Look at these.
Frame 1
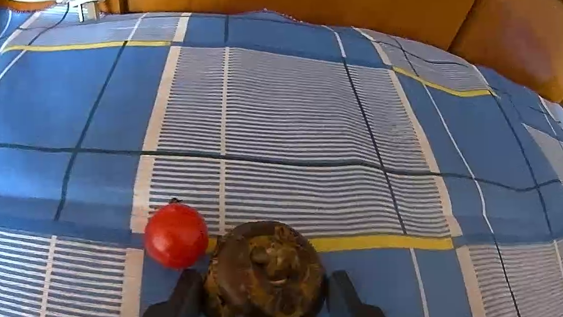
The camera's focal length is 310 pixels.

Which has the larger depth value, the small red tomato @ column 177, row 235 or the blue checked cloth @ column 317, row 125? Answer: the blue checked cloth
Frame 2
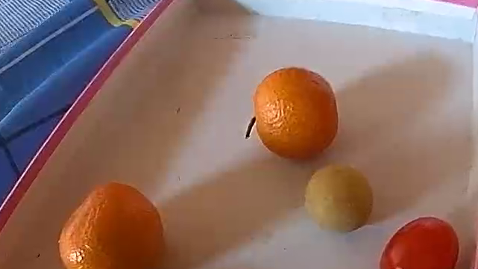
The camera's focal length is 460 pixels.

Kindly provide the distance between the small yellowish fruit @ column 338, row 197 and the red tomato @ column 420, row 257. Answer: 3.8 centimeters
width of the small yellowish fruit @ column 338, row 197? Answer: 2.6 centimeters
